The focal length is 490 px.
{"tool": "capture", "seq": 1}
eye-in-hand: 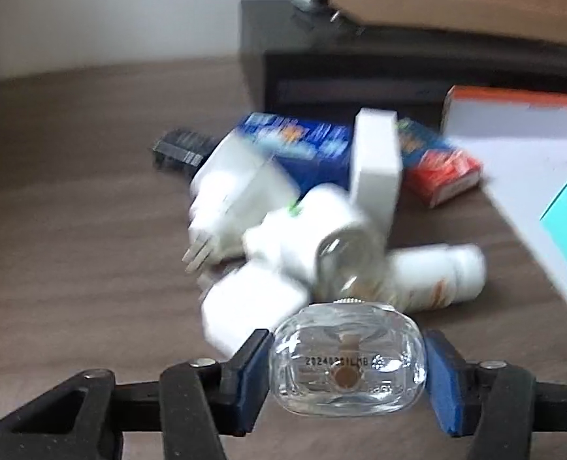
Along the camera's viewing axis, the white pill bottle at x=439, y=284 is 0.24 m out.
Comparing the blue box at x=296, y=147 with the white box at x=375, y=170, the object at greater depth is the blue box.
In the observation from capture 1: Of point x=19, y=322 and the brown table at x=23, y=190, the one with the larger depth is the brown table at x=23, y=190.
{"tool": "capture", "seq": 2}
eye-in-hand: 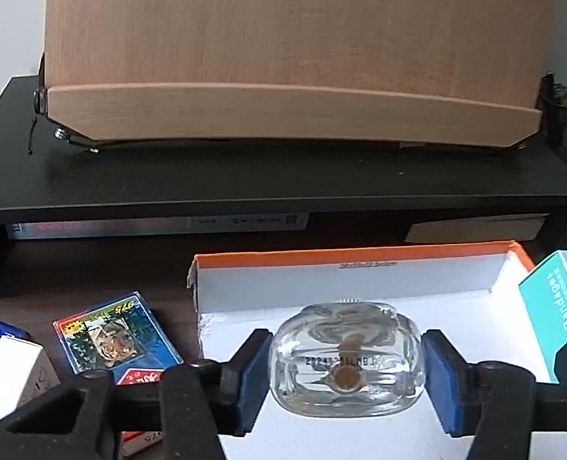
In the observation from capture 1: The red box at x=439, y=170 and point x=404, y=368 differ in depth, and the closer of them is point x=404, y=368.
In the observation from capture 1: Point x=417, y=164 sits 0.35 m from the camera.
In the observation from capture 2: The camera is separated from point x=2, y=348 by 0.20 m.
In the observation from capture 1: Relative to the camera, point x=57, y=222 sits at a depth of 0.31 m.
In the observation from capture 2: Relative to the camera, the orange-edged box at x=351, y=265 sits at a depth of 0.31 m.
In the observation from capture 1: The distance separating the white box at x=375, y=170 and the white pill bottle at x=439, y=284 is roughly 0.07 m.
